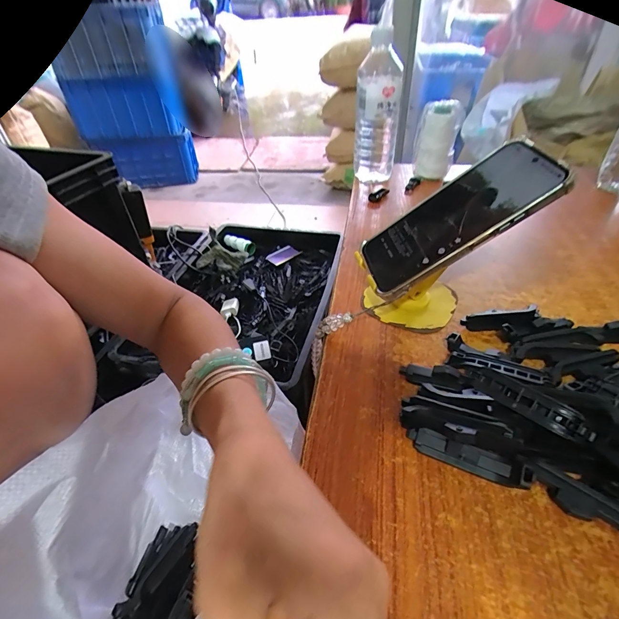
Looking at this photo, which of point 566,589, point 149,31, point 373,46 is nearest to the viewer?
point 566,589

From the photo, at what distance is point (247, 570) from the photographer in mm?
116

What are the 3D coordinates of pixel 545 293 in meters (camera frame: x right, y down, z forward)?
(0.252, -0.017, 0.376)

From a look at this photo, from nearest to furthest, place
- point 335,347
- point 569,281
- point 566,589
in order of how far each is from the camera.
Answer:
point 566,589
point 335,347
point 569,281

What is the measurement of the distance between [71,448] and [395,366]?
0.832 ft

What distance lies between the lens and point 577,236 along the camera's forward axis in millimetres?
458

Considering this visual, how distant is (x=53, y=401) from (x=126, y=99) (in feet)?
7.761

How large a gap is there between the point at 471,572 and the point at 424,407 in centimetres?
9.6

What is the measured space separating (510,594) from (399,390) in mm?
137

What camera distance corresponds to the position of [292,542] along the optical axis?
0.385ft

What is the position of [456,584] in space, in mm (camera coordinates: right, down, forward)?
(80, 150, 192)

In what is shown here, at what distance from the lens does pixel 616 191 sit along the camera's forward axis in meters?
0.562

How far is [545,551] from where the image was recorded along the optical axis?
0.660 ft

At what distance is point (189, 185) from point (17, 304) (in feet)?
7.476

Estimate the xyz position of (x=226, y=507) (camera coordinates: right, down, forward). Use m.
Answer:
(-0.031, 0.075, 0.133)

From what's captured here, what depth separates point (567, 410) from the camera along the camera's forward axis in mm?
220

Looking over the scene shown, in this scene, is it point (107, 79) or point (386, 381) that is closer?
point (386, 381)

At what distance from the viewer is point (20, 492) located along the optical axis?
22.1cm

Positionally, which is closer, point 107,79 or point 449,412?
point 449,412

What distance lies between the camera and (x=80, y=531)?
0.263 m

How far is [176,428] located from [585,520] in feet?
1.124

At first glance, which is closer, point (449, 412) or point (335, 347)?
point (449, 412)

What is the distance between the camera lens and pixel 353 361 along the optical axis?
0.313m
